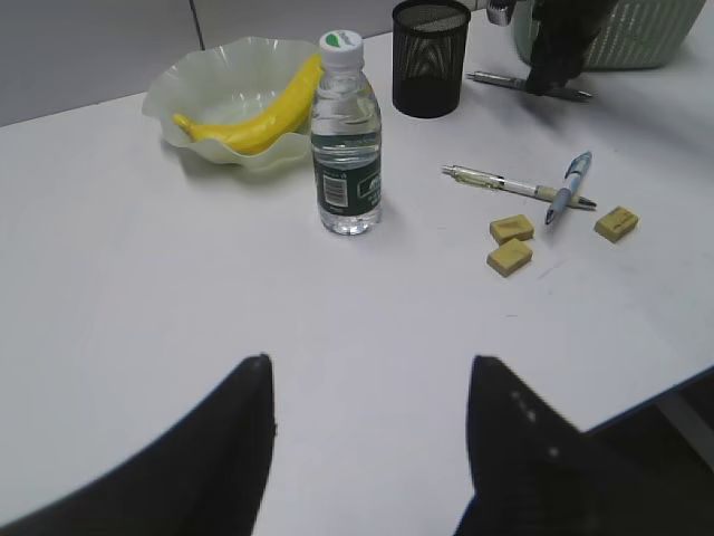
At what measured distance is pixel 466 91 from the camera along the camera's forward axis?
2.129 feet

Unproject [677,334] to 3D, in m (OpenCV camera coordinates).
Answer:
(0.238, 0.064, 0.411)

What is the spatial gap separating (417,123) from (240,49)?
0.222 metres

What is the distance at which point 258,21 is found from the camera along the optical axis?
675mm

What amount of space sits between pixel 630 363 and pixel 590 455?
1.176ft

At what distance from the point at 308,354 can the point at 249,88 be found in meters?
0.370

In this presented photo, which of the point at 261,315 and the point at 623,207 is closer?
the point at 261,315

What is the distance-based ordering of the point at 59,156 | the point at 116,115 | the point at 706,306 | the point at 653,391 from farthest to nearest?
the point at 116,115 > the point at 59,156 > the point at 706,306 > the point at 653,391

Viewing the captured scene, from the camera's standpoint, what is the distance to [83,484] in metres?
0.348

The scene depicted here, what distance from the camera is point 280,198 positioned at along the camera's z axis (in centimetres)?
52.9

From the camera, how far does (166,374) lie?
0.400m

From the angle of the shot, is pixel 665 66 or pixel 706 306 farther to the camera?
pixel 665 66

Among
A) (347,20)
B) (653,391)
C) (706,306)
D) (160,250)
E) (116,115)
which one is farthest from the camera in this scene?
(347,20)

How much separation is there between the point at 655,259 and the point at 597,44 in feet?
0.998

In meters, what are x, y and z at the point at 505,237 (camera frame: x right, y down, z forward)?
(0.127, -0.010, 0.471)

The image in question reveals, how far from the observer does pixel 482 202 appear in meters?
0.516

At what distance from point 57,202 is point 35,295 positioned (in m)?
0.117

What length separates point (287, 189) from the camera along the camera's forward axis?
53.8 cm

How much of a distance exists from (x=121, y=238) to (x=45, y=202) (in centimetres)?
10.2

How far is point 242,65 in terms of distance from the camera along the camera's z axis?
63.9cm

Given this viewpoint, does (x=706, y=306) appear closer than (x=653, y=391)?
No

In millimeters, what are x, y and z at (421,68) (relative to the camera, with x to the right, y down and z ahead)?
(67, -188, 577)

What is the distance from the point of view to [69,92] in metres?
0.636
